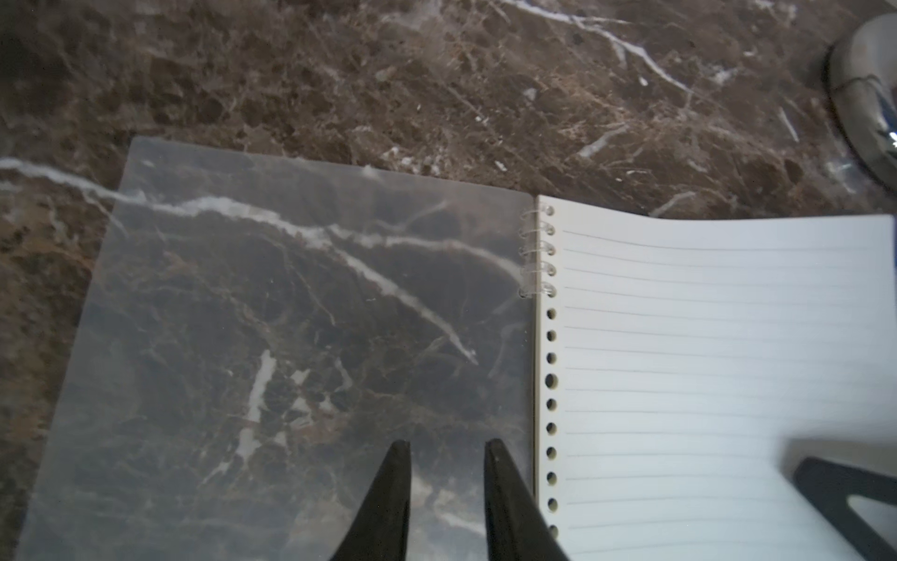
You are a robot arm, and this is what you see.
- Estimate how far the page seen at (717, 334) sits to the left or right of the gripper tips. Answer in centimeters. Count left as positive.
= -15.2
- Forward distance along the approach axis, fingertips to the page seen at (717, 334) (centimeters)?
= 8.0
